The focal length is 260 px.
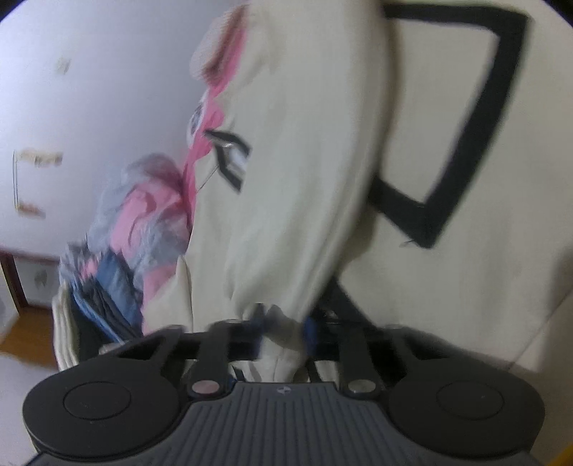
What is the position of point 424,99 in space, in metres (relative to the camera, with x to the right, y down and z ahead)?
(0.067, -0.069, 0.100)

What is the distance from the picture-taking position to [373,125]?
0.124m

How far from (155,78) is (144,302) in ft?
4.486

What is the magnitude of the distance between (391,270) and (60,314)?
2.094 feet

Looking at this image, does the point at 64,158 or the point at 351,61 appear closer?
the point at 351,61

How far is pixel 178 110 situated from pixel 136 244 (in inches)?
46.81

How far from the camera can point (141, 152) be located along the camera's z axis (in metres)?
1.411

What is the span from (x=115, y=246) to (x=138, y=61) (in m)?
1.219

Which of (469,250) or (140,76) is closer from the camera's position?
(469,250)

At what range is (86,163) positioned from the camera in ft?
4.251

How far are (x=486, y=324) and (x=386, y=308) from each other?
0.048 metres

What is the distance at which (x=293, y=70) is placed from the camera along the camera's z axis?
0.672ft

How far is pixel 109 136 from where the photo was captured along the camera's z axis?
1267 millimetres

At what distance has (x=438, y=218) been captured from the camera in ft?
0.310

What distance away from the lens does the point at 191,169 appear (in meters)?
0.694

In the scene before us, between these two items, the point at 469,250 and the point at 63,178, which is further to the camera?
the point at 63,178

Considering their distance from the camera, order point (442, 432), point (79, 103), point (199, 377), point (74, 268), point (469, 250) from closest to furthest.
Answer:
point (442, 432) < point (199, 377) < point (469, 250) < point (74, 268) < point (79, 103)

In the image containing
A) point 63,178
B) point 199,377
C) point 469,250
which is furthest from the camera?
point 63,178

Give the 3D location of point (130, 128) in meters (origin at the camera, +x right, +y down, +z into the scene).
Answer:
(-0.918, -0.703, 1.294)

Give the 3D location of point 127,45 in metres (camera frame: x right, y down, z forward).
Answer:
(-0.864, -1.106, 0.968)

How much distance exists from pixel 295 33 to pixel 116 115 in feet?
4.994

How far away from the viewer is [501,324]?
0.066m

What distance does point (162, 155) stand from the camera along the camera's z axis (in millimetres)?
765
